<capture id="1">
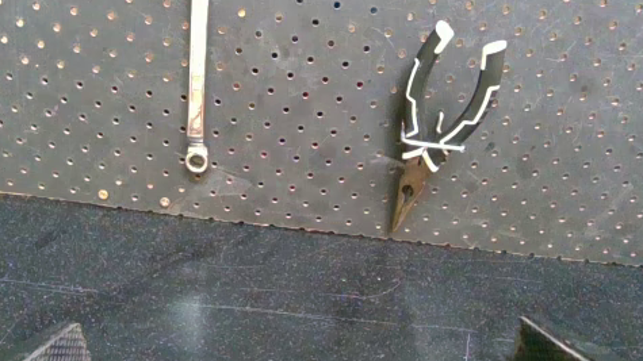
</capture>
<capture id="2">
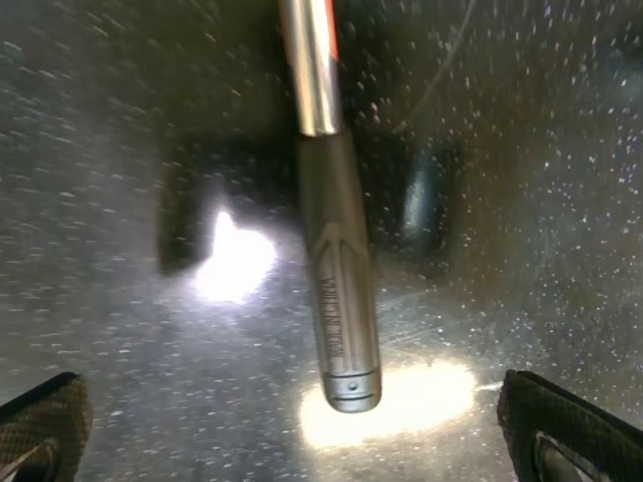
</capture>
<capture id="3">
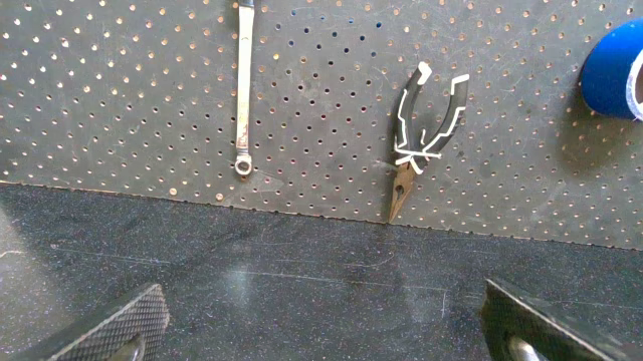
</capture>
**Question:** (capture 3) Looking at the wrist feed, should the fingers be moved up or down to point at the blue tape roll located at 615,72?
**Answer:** Up

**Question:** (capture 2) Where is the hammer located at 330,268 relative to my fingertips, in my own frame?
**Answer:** 0.8 cm to the right, then 1.4 cm up, then 2.6 cm forward

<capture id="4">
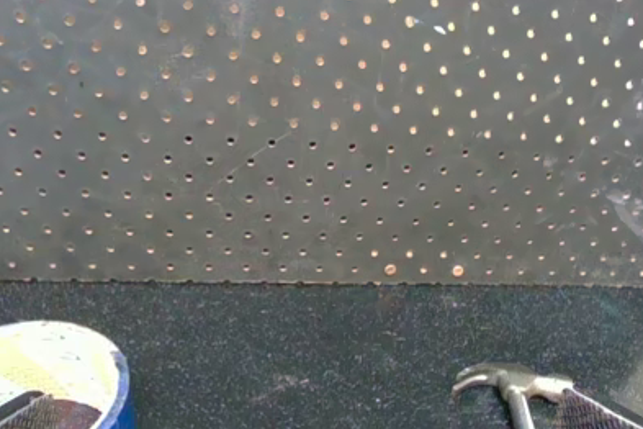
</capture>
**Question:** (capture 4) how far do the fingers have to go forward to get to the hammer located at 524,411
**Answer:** 13.5 cm

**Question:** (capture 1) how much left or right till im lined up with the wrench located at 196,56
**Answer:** 8.3 cm to the left

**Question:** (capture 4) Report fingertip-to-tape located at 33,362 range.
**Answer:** 20.8 cm

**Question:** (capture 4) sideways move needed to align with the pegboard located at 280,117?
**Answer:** 2.2 cm to the left

